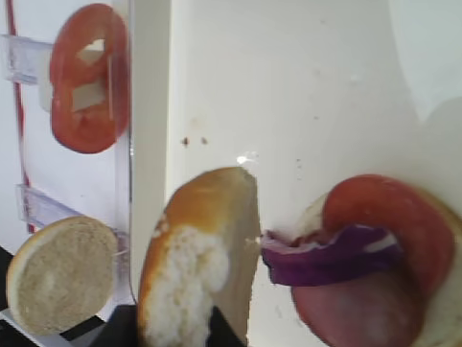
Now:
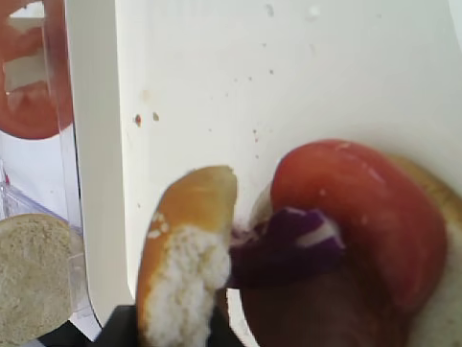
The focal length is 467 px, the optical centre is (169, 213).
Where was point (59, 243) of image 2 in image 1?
[101, 242]
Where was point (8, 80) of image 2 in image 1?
[73, 103]
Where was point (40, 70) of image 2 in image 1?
[98, 95]
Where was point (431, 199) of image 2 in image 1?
[446, 219]
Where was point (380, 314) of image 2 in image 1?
[411, 298]
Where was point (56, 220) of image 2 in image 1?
[98, 222]
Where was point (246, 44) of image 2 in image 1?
[297, 93]
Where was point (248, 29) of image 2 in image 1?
[299, 82]
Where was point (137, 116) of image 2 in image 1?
[185, 139]
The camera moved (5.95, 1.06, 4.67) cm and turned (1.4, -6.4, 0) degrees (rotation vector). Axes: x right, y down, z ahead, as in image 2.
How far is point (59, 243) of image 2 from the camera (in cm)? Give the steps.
In image 1: (101, 242)
Lens distortion: small
With the camera's turn undone = (101, 242) rotated by (-1.4, 6.4, 0) degrees = (154, 253)
Shift in x = 154 - 59 = 95 px
Pixels from centre = 154 - 169 = -15 px
Depth = (focal length * move right - pixels from centre * move ahead) / shift = (467 * 5.95 - (-15) * 4.67) / 95 = (2778.65 - (-70.05)) / 95 = 2848.7 / 95 = 30.0 cm
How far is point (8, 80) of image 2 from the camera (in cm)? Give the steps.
In image 1: (73, 103)
Lens distortion: small
With the camera's turn undone = (73, 103) rotated by (-1.4, 6.4, 0) degrees = (127, 117)
Shift in x = 127 - 8 = 119 px
Pixels from centre = 127 - 169 = -42 px
Depth = (focal length * move right - pixels from centre * move ahead) / shift = (467 * 5.95 - (-42) * 4.67) / 119 = (2778.65 - (-196.14)) / 119 = 2974.79 / 119 = 25.0 cm
